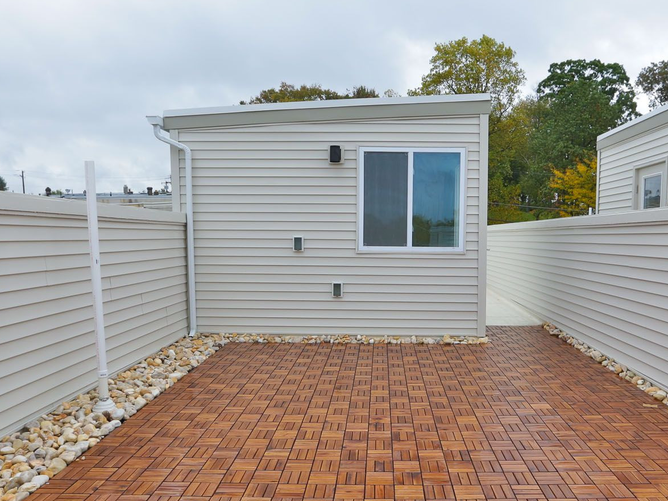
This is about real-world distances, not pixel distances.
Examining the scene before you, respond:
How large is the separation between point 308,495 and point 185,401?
1.84 metres

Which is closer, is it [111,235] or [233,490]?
[233,490]

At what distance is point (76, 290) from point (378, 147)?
347cm

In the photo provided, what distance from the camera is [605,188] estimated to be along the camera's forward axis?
8392 mm

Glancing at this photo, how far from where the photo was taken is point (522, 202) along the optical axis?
22.3 meters

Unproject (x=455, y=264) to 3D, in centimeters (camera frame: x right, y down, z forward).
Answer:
(142, 17, 597)

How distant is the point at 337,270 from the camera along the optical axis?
20.2 feet

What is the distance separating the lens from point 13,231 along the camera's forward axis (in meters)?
3.40

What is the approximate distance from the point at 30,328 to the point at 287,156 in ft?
11.2

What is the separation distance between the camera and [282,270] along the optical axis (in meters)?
6.20

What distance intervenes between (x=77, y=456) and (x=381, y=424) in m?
1.85

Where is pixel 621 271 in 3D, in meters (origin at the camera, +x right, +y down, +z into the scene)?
(2.82, 0.20, 4.91)

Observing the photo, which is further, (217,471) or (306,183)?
(306,183)

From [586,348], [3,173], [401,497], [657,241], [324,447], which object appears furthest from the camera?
[3,173]

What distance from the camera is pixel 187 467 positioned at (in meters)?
2.92

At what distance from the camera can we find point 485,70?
2424cm

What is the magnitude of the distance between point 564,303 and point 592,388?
2.50 metres

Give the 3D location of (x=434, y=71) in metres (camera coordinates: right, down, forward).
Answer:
(4.72, -8.18, 24.49)

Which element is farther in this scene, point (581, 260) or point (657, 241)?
point (581, 260)

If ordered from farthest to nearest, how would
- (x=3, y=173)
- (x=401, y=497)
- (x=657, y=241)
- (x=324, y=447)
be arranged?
(x=3, y=173), (x=657, y=241), (x=324, y=447), (x=401, y=497)

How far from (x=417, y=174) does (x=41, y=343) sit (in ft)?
13.3

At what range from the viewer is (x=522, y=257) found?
28.9 ft

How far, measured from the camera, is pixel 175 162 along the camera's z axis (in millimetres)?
6424
